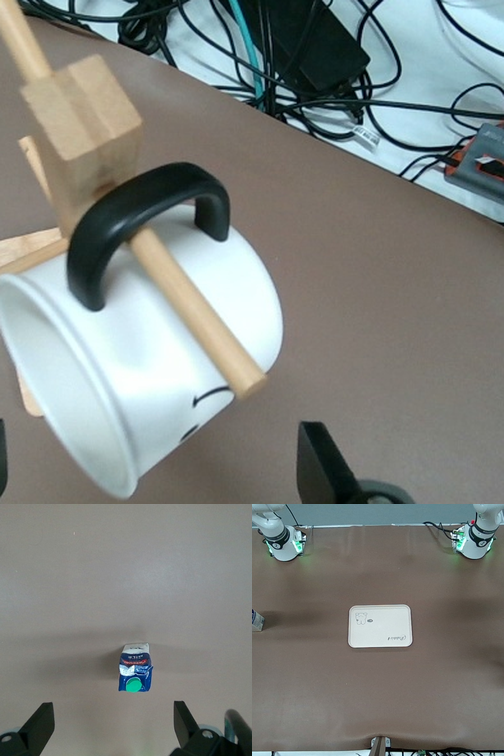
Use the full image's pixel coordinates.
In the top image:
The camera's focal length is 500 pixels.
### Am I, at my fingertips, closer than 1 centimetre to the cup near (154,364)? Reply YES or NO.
NO

